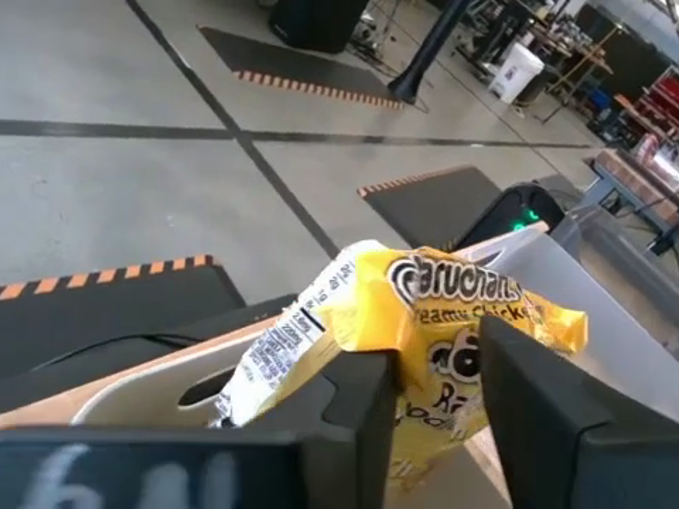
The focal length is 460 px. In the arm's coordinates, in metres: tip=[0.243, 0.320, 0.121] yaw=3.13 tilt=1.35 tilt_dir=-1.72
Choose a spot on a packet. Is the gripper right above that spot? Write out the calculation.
Packet: at (420, 297)
Where the gripper would land: (445, 338)
Gap right in the picture ≈ -0.015 m
Gap up in the picture ≈ -0.007 m, ignoring height (the point only appears above the landing spot because of the viewpoint)
Picture right, in the arm's axes = (cos(yaw), sin(yaw)) = (cos(3.13), sin(3.13)) = (-1.000, 0.012)
Picture up, in the arm's axes = (-sin(yaw), cos(yaw)) = (-0.012, -1.000)
Move = gap right × picture right + gap up × picture up = -0.015 × (-1.000, 0.012) + (-0.007) × (-0.012, -1.000) = (0.015, 0.007) m
Goal = tip + move = (0.243, 0.320) + (0.015, 0.007) = (0.258, 0.327) m
Length of the move = √(0.015² + 0.007²) = 0.017 m
Lined up (within 0.02 m)? 0.017 < 0.02, so yes
